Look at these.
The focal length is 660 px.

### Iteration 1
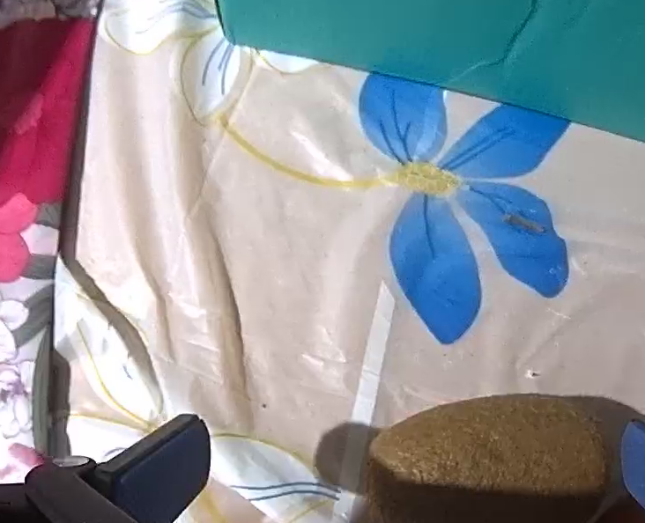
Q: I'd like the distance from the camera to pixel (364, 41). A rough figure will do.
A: 222 mm.

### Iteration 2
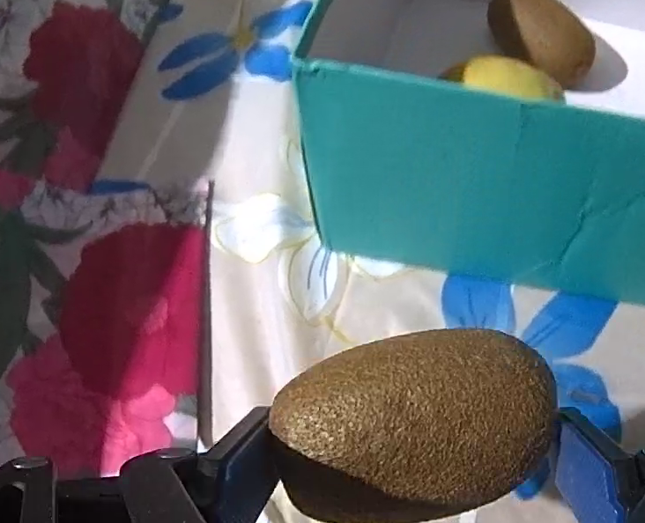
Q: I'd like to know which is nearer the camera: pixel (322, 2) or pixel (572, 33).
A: Pixel (322, 2).

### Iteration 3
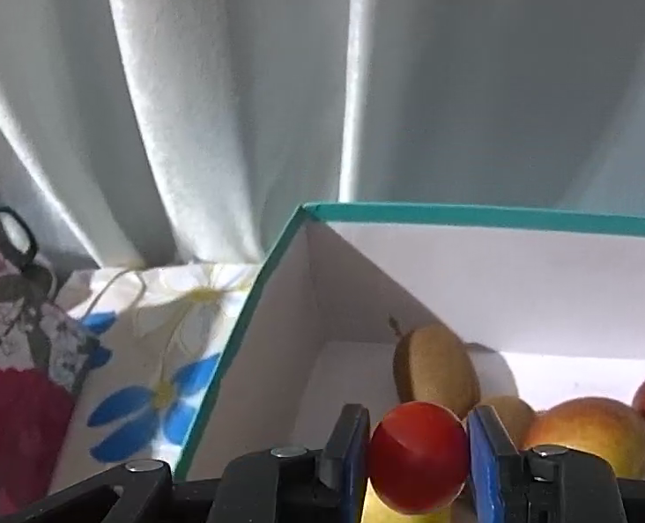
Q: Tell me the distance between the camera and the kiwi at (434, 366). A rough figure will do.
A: 358 mm.
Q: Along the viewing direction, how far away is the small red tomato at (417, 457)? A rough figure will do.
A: 126 mm.
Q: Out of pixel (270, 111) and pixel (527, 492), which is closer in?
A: Pixel (527, 492).
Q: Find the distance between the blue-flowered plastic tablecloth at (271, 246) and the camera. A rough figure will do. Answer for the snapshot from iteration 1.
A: 213 mm.
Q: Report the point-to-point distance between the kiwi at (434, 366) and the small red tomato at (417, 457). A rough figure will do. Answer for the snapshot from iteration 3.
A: 236 mm.
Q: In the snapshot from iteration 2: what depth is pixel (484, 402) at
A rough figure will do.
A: 123 mm.
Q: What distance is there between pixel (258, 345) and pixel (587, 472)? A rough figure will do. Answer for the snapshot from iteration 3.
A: 249 mm.
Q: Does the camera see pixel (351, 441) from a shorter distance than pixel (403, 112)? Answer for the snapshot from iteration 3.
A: Yep.
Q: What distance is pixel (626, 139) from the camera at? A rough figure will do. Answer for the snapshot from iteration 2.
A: 189 mm.
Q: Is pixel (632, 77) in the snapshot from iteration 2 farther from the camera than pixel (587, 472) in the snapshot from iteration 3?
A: Yep.
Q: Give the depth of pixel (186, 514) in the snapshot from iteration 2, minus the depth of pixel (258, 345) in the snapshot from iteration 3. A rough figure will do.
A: -245 mm.
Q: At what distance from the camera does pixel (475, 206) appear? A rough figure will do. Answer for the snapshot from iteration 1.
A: 216 mm.
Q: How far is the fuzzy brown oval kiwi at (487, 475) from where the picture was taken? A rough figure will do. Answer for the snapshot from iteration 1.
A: 152 mm.
